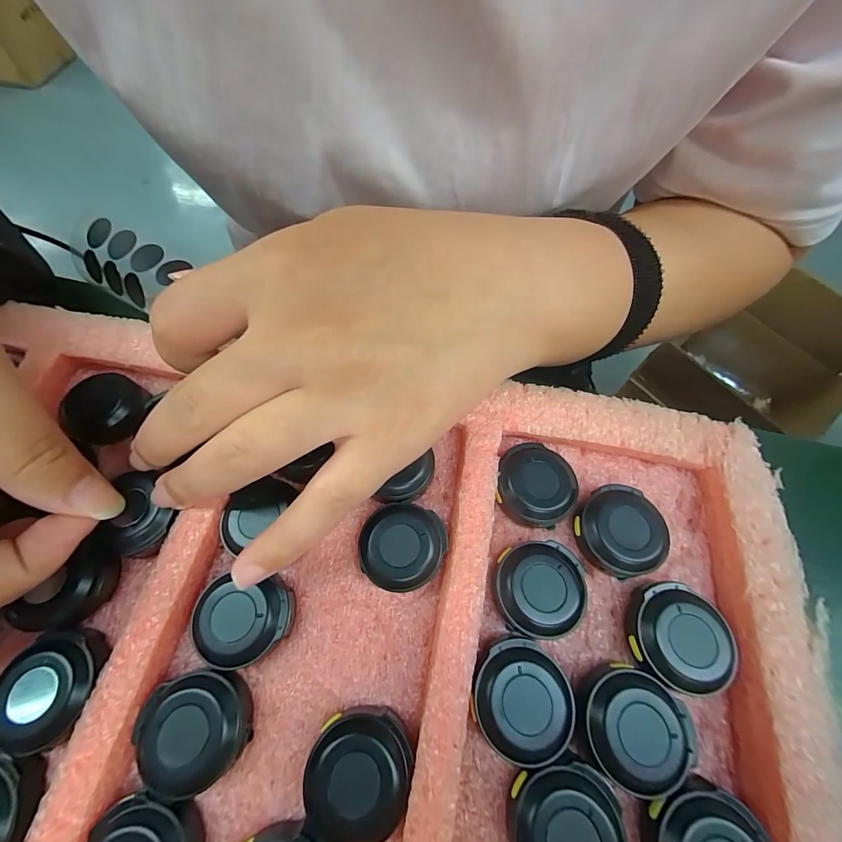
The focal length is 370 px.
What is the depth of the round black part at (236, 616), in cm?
12.4
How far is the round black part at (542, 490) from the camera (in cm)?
14.2
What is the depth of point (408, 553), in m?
0.128
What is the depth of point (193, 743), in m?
0.105
